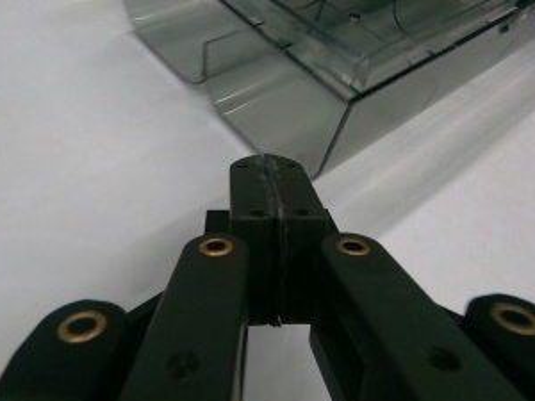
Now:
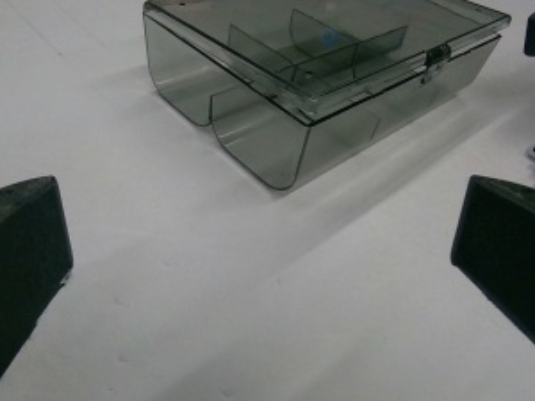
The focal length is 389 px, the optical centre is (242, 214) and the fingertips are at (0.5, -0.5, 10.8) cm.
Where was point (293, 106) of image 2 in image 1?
[314, 59]
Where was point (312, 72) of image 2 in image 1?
[356, 13]
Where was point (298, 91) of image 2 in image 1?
[326, 38]
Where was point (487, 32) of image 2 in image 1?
out of view
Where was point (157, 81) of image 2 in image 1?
[135, 16]
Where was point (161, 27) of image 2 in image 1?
out of view
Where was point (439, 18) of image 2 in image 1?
out of view
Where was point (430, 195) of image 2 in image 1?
[492, 188]
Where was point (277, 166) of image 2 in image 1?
[292, 146]
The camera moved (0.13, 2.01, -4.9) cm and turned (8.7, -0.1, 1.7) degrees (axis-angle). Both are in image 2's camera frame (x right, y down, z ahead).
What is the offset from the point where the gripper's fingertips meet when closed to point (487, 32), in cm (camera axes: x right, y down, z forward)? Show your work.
Same point in image 1: out of view, so can't triangulate
Estimated depth ≈ 22.7 cm
Right of the camera ≈ 14.5 cm
Down from the camera ≈ -10.7 cm
From the fingertips = (right, down, depth) − fingertips = (14.5, -10.7, 22.7) − (0.5, -0.5, 10.8) = (14.0, -10.2, 11.9) cm
Between the fingers? no
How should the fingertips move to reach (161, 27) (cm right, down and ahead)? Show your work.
Same point in image 1: out of view, so can't triangulate
Estimated depth ≈ 19.8 cm
Right of the camera = (x − centre x) × depth / focal length = (161 − 242) × 19.8 / 389 = -4.1 cm
Down from the camera = (y − centre y) × depth / focal length = (27 − 214) × 19.8 / 389 = -9.5 cm
From the fingertips = (right, down, depth) − fingertips = (-4.1, -9.5, 19.8) − (0.5, -0.5, 10.8) = (-4.6, -9.0, 9.0) cm
Between the fingers? no
